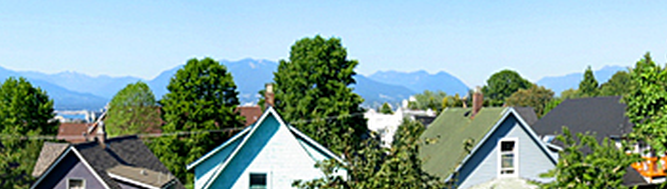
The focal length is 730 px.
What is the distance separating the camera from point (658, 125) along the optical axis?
23.9 m

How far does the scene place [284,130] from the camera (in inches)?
952

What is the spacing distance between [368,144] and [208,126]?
49.3m

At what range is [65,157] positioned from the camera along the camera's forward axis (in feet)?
83.0

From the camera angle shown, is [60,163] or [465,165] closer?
[60,163]

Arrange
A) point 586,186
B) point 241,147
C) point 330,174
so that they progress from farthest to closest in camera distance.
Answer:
point 241,147 > point 586,186 > point 330,174

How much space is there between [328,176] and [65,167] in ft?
56.3

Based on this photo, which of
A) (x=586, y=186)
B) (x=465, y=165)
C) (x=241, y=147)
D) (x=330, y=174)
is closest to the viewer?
(x=330, y=174)

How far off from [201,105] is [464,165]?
1336 inches

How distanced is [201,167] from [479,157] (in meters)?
11.6

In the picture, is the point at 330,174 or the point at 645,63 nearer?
the point at 330,174

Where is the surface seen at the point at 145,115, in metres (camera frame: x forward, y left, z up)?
(70.51, 18.44, -2.05)

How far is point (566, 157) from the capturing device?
1783 centimetres

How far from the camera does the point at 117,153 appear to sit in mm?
28910

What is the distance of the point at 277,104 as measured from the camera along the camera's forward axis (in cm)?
6307

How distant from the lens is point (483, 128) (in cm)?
3291

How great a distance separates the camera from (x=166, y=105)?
60.3m

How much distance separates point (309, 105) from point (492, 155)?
30692 mm

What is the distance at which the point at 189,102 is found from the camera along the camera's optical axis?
59991 mm

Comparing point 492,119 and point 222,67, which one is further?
point 222,67

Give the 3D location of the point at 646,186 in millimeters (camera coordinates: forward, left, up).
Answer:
(36049, -14962, -4406)

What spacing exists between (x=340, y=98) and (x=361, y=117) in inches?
101

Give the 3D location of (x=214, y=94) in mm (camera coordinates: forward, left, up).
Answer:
(61866, 10207, 3)
